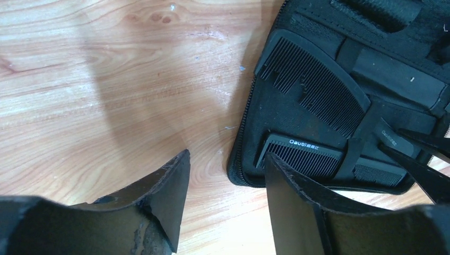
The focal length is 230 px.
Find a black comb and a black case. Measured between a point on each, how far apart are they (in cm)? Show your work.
Black comb: at (294, 64), depth ≈ 14.4 cm
Black case: at (352, 79), depth ≈ 16.5 cm
Gap in the image plane ≈ 4.8 cm
Depth gap = 16.5 - 14.4 = 2.1 cm
Straight-line distance = sqrt(gap in the image plane^2 + depth gap^2) = sqrt(4.8^2 + 2.1^2) = 5.2 cm
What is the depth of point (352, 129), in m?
0.186
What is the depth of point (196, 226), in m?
0.179
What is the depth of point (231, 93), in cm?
14.7
